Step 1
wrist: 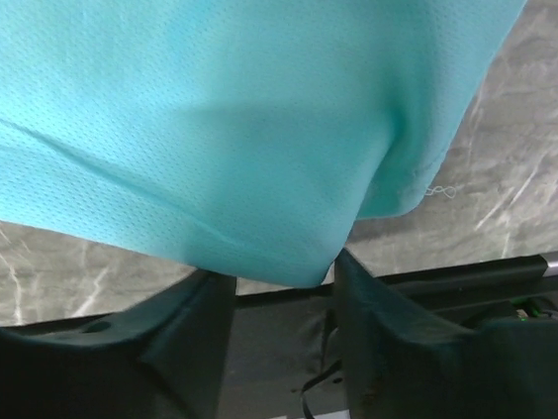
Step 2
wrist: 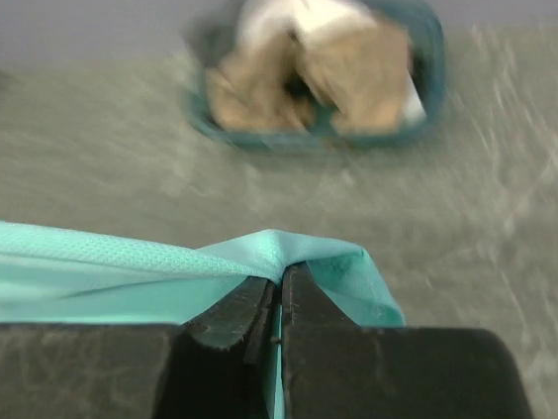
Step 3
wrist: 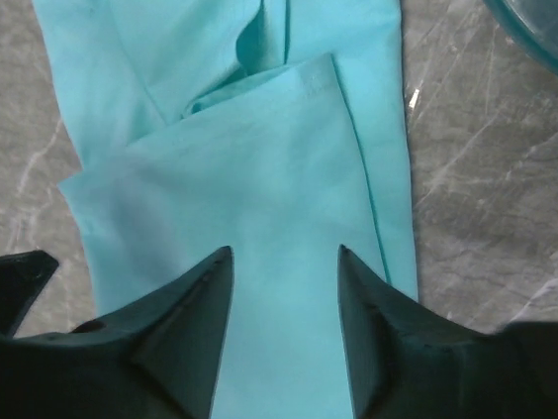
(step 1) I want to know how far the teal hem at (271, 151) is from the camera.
11.0 cm

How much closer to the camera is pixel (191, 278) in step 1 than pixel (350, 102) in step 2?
39.0 cm

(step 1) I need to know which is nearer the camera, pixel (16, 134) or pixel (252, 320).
pixel (16, 134)

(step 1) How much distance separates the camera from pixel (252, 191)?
11.3 cm

